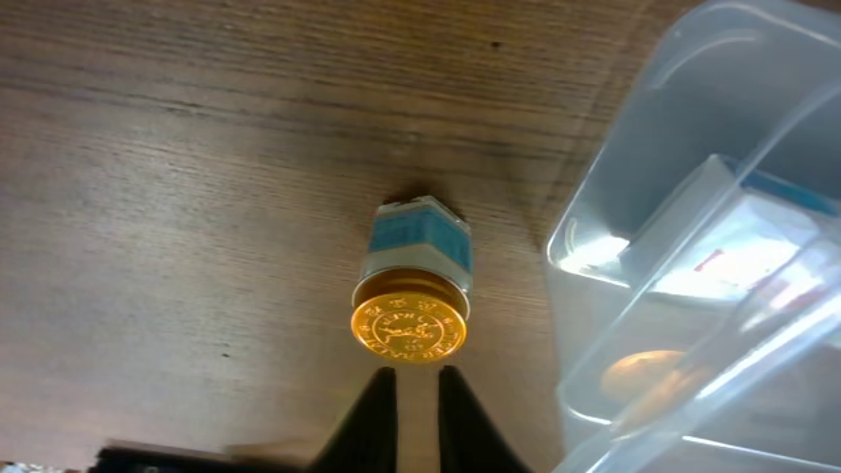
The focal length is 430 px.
**Camera distance of the container @ x=410, y=301? Answer in centimeters. A rough figure will do. Say it as you would aloud.**
thirteen centimetres

**What would you say the width of the container @ x=410, y=301 is? Answer in centimeters. A rough figure will do. Say it as you would aloud.**
four centimetres

**What's the biggest dimension of the container @ x=410, y=301? Answer in centimeters. A rough figure will do. Say it as you would aloud.**
six centimetres

